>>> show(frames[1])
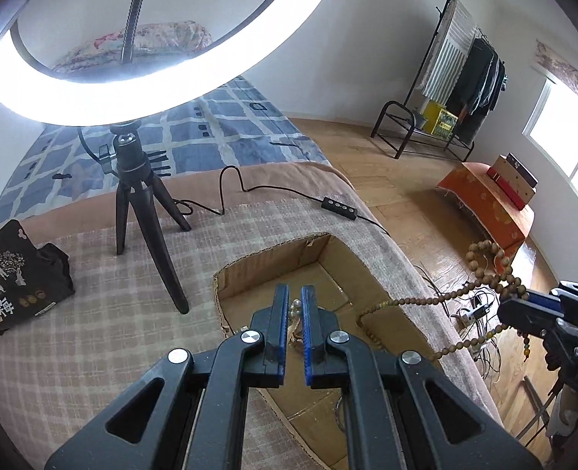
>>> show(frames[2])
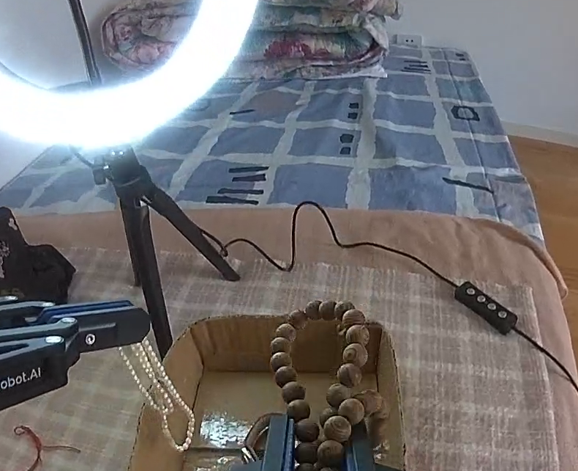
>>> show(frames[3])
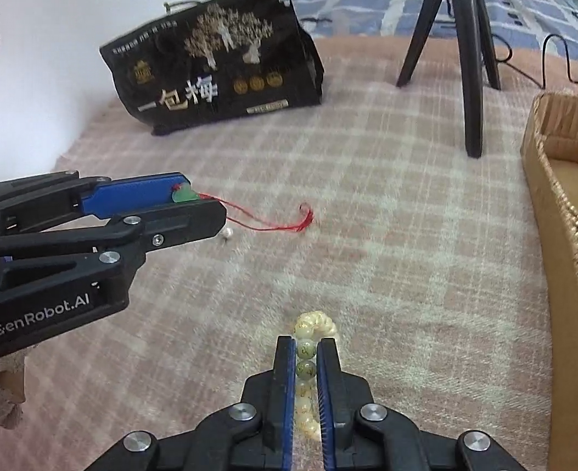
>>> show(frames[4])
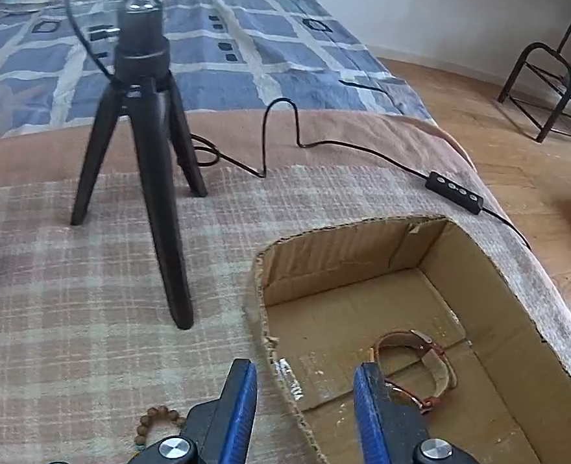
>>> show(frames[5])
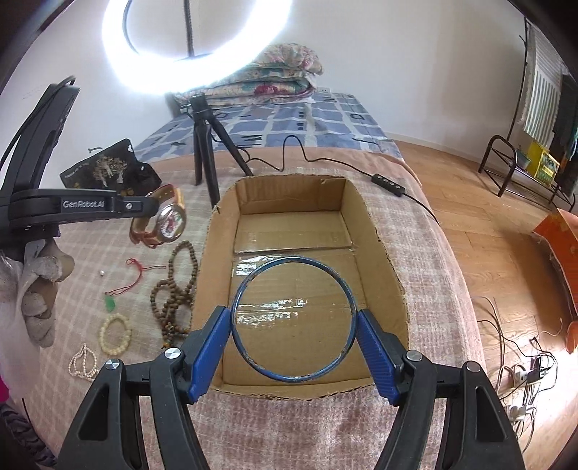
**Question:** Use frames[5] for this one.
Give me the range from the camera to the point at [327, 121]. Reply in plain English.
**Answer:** Seen from the camera, the point at [327, 121] lies at a depth of 703 mm.

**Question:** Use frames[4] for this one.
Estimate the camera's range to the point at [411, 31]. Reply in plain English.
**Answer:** Relative to the camera, the point at [411, 31] sits at a depth of 1566 mm.

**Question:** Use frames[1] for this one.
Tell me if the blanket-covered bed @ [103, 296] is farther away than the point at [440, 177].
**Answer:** no

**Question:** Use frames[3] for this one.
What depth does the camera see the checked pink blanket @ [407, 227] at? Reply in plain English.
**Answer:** Relative to the camera, the checked pink blanket @ [407, 227] sits at a depth of 225 mm.

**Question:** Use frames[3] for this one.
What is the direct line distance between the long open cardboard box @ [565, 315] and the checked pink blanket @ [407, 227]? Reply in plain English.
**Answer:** The straight-line distance between the long open cardboard box @ [565, 315] and the checked pink blanket @ [407, 227] is 124 mm.

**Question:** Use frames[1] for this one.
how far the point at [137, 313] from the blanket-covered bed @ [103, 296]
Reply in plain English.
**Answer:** The direct distance between the point at [137, 313] and the blanket-covered bed @ [103, 296] works out to 59 mm.

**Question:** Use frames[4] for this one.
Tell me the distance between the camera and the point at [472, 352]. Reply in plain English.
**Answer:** The camera is separated from the point at [472, 352] by 276 mm.

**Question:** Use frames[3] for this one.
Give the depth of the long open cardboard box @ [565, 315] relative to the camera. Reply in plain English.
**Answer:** From the lens, the long open cardboard box @ [565, 315] is about 125 mm away.

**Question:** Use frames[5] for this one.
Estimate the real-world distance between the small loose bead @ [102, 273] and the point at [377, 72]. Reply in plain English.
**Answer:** The Euclidean distance from the small loose bead @ [102, 273] to the point at [377, 72] measures 1711 mm.

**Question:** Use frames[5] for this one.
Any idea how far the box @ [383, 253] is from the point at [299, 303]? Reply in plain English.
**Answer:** The box @ [383, 253] and the point at [299, 303] are 102 mm apart.

